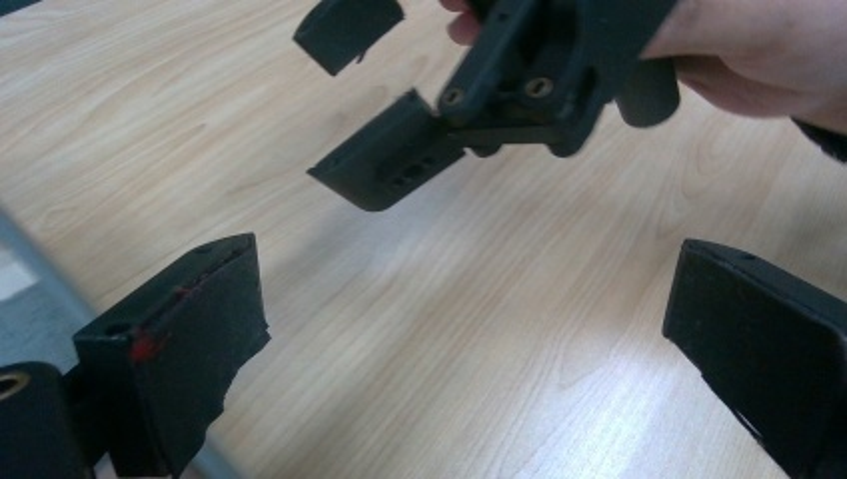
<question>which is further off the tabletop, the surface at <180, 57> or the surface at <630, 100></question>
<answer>the surface at <630, 100></answer>
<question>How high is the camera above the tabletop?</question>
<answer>23.5 cm</answer>
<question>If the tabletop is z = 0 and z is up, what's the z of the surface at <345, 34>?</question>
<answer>12.1 cm</answer>
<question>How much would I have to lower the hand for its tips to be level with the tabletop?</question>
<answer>13.4 cm</answer>
